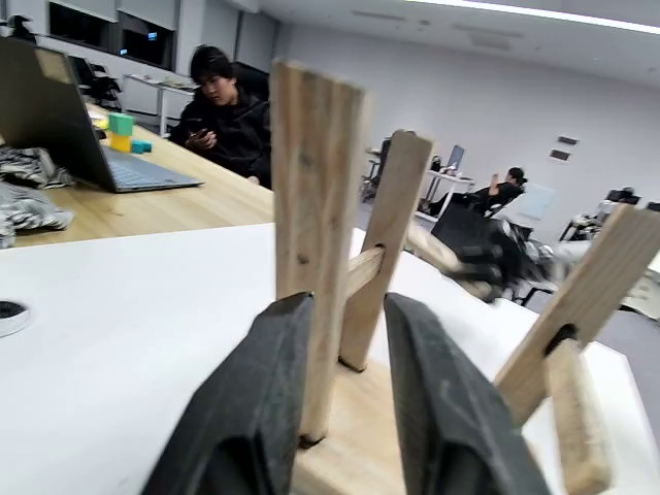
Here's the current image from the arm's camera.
What's the camera's distance to the spot at 306,448?
(a) 0.381 m
(b) 0.224 m
b
I'd like the distance from the camera to the spot at 23,167.
(a) 0.274 m
(b) 1.001 m
(c) 0.524 m
c
Which sits closer to the camera, the spot at 9,253 or the spot at 575,342, in this frame?
(a) the spot at 9,253
(b) the spot at 575,342
b
camera to the spot at 187,183 distance pls
(a) 0.752 m
(b) 0.286 m
(c) 0.464 m
a
Depth order question: does the spot at 573,289 come after the spot at 12,226 going away from the camera?
(a) No
(b) Yes
a
Estimate the real-world distance between the spot at 9,253 and the spot at 306,448.
(a) 0.395 m
(b) 0.653 m
a
Straight-line distance, the spot at 573,289 to the spot at 575,342?
(a) 0.021 m
(b) 0.038 m
b
